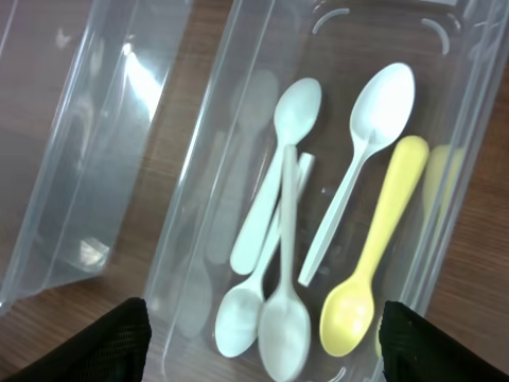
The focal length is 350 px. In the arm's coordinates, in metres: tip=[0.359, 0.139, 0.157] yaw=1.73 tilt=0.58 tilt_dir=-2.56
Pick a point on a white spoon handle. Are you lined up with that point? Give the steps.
White spoon handle: pixel (322, 239)
Going straight down, the gripper lands at: (323, 258)
Gap right in the picture ≈ 0.000 m
Gap up in the picture ≈ 0.014 m
Picture right, in the arm's axes = (cos(yaw), sin(yaw)) = (cos(1.73), sin(1.73)) = (-0.159, 0.987)
Picture up, in the arm's axes = (-sin(yaw), cos(yaw)) = (-0.987, -0.159)
Move = gap right · picture right + gap up · picture up = 0.000 · (-0.159, 0.987) + 0.014 · (-0.987, -0.159) = (-0.014, -0.002) m
New position = tip + move = (0.359, 0.139) + (-0.014, -0.002) = (0.345, 0.137) m
Distance to move = √((-0.014)² + (-0.002)²) = 0.014 m
Lined up (within 0.02 m)? 0.014 < 0.02, so yes
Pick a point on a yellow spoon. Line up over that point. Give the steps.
Yellow spoon: pixel (348, 306)
Going straight down, the gripper lands at: (323, 258)
Gap right in the picture ≈ 0.018 m
Gap up in the picture ≈ -0.030 m
Picture right, in the arm's axes = (cos(yaw), sin(yaw)) = (cos(1.73), sin(1.73)) = (-0.159, 0.987)
Picture up, in the arm's axes = (-sin(yaw), cos(yaw)) = (-0.987, -0.159)
Move = gap right · picture right + gap up · picture up = 0.018 · (-0.159, 0.987) + (-0.030) · (-0.987, -0.159) = (0.027, 0.023) m
New position = tip + move = (0.359, 0.139) + (0.027, 0.023) = (0.386, 0.162) m
Distance to move = √(0.027² + 0.023²) = 0.035 m
Lined up to begin with (within 0.02 m)? 0.035 ≥ 0.02, so no
